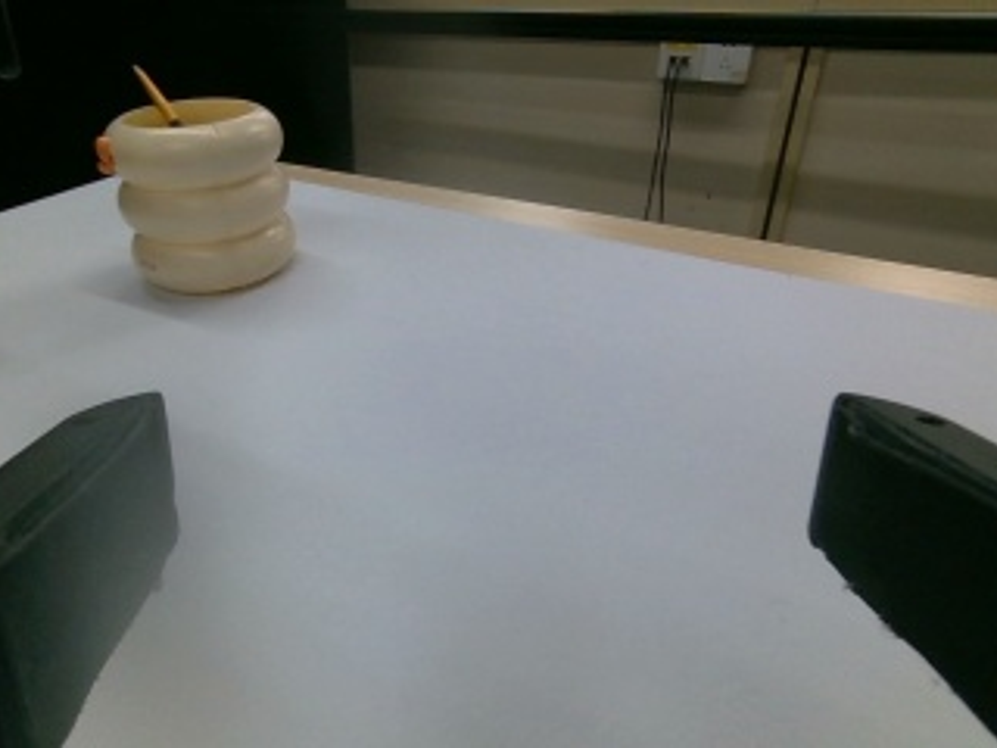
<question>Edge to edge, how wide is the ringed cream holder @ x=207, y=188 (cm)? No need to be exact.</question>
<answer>Somewhere near 10 centimetres.</answer>
